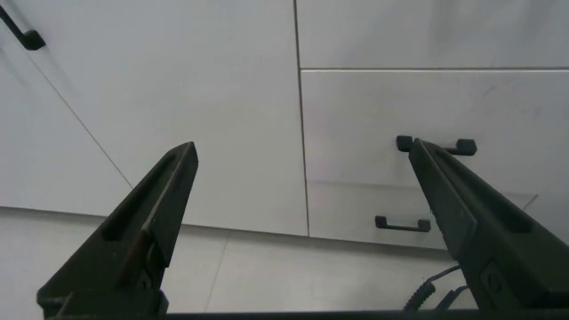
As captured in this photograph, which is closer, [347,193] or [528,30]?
[528,30]

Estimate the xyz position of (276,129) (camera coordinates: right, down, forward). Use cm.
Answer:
(-1.1, -5.4, 45.3)

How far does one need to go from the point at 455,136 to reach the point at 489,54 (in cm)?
12.3

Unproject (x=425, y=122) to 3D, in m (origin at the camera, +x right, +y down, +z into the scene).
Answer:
(0.197, -0.058, 0.403)

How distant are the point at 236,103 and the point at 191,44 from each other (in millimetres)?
99

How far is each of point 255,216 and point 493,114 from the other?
0.475 m

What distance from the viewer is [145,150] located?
0.535 meters

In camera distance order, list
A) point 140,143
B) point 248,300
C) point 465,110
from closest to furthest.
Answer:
1. point 465,110
2. point 140,143
3. point 248,300

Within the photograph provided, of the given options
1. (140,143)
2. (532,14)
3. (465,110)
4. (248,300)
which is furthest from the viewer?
(248,300)

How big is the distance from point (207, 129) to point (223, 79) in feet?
0.345

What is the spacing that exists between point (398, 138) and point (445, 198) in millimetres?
344

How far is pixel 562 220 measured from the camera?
506mm

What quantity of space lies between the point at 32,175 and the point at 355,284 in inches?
31.39

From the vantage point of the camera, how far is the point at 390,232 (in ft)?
2.036

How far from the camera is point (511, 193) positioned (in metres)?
0.478

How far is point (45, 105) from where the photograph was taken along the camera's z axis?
0.484m

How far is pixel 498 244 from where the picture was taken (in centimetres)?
8.0

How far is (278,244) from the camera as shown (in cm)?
79.3

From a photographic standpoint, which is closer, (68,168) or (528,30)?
(528,30)

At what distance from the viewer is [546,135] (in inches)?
15.31

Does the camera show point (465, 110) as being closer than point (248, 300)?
Yes

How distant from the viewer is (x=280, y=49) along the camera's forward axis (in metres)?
0.354

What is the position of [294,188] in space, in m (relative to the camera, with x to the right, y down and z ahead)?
(0.022, 0.047, 0.560)
